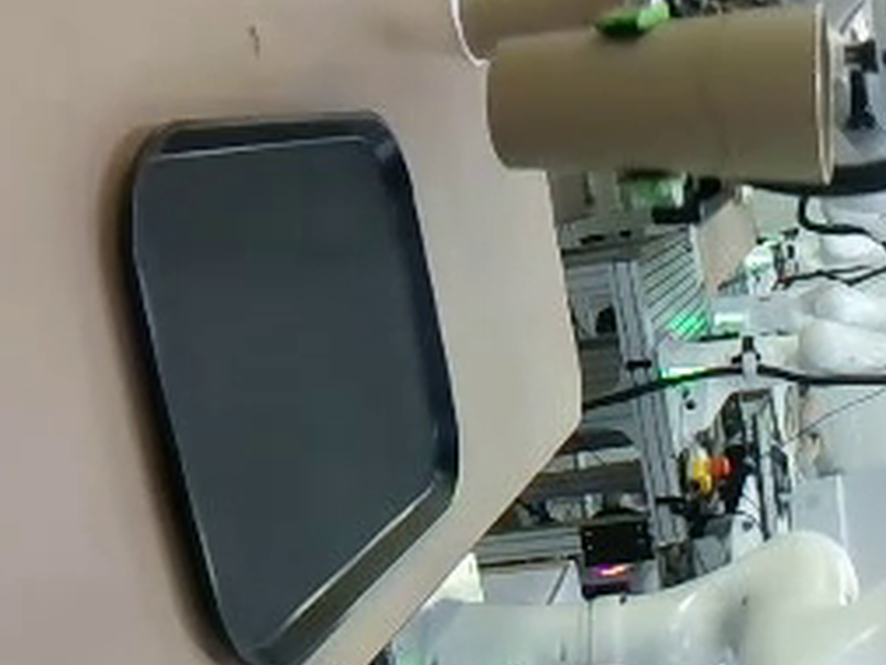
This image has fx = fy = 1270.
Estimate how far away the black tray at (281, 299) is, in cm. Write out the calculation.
Actual span: about 25.8 cm
Opposite edges: (248, 125), (342, 610)
Apparent span = sqrt((342 - 248)^2 + (610 - 125)^2) = 494 px
Distance = focal length * actual span / apparent span = 1270 * 25.8 / 494 = 66.3 cm
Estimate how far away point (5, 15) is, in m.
0.442
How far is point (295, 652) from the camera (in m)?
0.589
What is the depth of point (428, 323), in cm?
84.0
